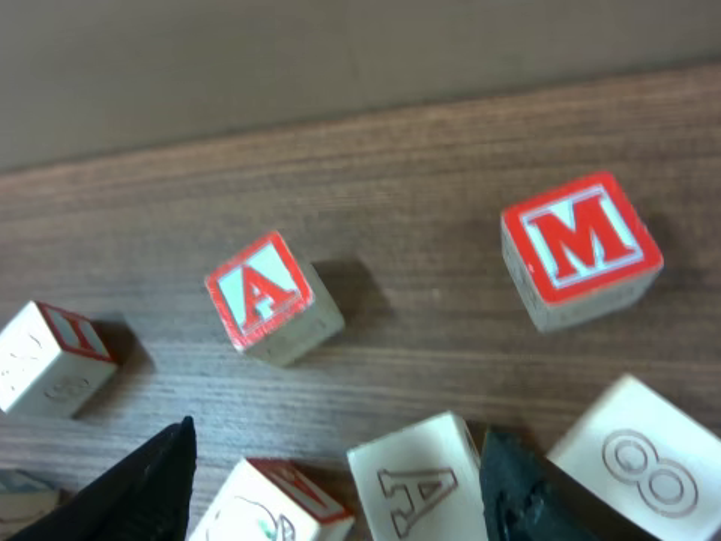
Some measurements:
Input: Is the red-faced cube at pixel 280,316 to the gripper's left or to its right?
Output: left
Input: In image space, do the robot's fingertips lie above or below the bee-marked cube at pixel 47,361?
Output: below
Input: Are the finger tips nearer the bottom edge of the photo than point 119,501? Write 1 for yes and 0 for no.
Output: 0
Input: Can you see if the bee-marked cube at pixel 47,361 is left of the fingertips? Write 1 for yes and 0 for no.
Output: 1
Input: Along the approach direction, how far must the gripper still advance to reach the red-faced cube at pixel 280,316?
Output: ~0.055 metres
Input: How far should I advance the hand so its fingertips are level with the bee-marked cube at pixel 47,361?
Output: ~0.070 metres
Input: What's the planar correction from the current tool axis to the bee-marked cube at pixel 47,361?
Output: 0.103 metres to the left; 0.030 metres down
